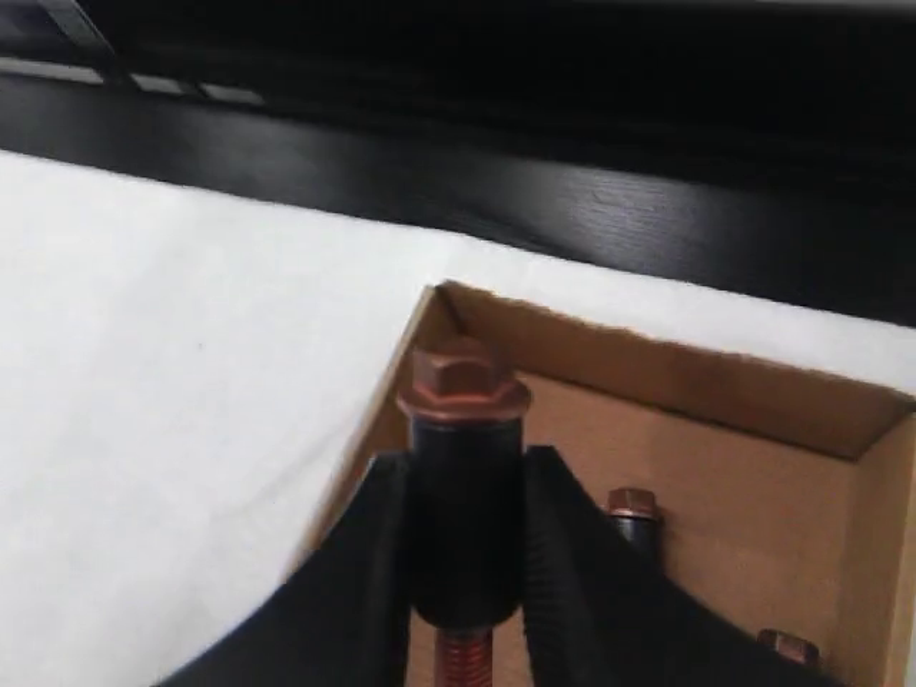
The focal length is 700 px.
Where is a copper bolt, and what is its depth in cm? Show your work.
Pixel: (463, 382)
Endpoints: (412, 379), (517, 379)
Size in pixels = 517 - 412 = 105 px
Physical size ≈ 1.6 cm
Depth = focal length * physical size / size in pixels = 700 * 1.6 / 105 = 10.7 cm
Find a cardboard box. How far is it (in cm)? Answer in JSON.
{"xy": [777, 465], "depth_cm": 21.7}
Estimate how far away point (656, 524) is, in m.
0.208
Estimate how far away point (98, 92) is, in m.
0.355
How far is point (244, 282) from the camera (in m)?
0.278
